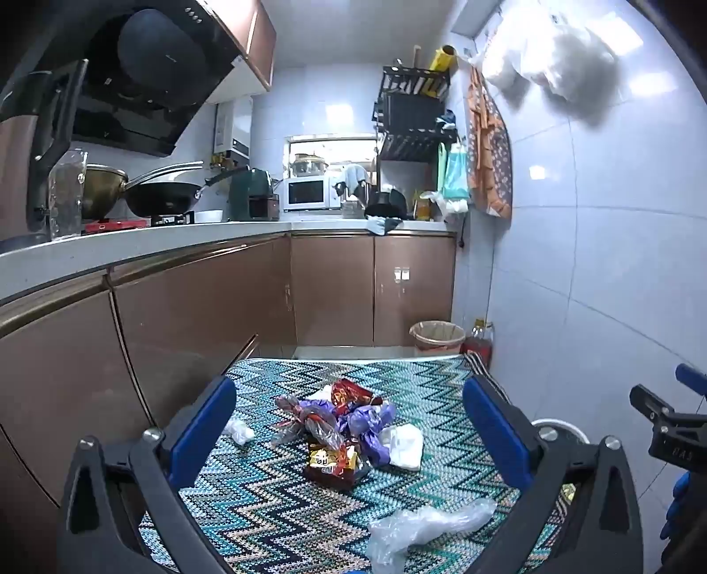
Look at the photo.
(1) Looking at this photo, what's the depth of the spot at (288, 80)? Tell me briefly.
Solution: From where the picture was taken, the spot at (288, 80) is about 1621 mm away.
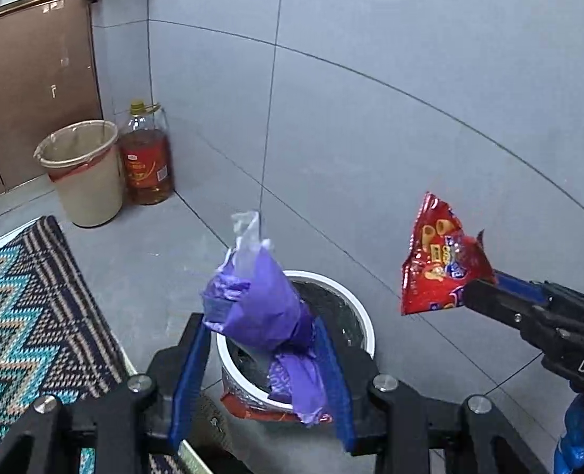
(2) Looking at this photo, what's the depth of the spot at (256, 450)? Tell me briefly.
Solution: From where the picture was taken, the spot at (256, 450) is about 556 mm away.
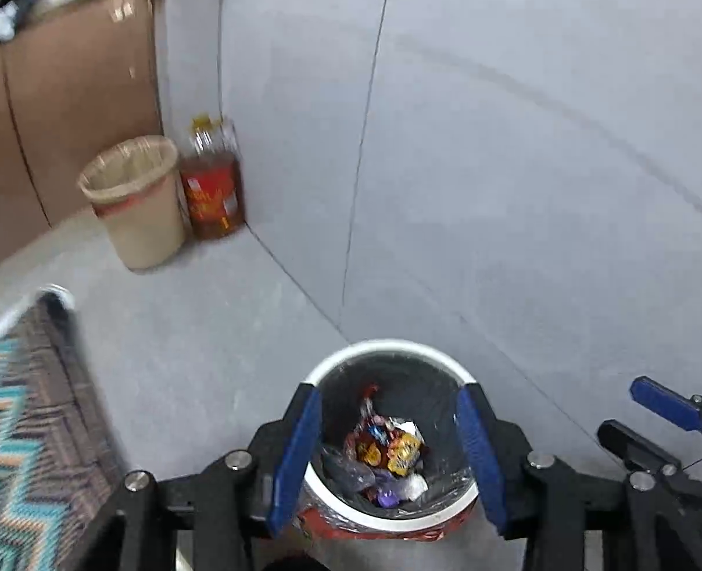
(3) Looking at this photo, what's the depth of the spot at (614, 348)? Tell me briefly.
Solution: From where the picture was taken, the spot at (614, 348) is about 288 mm away.
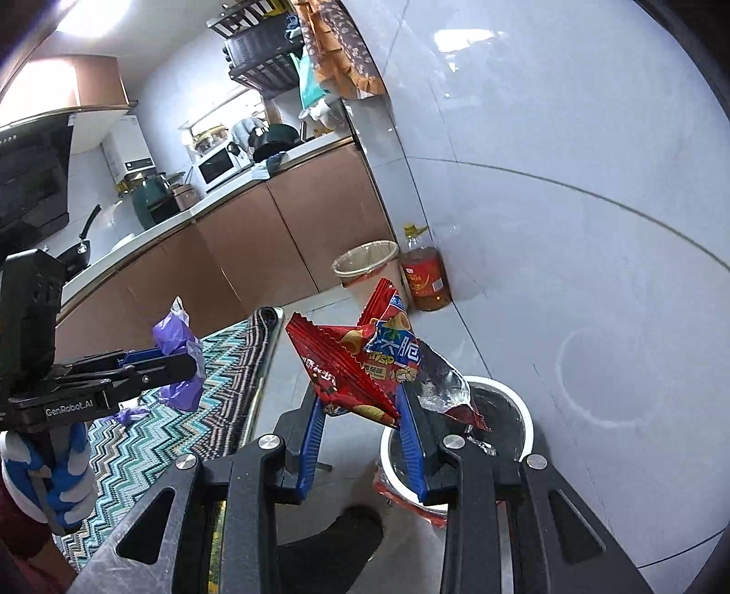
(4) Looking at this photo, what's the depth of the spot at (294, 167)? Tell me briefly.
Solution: From where the picture was taken, the spot at (294, 167) is about 1099 mm away.
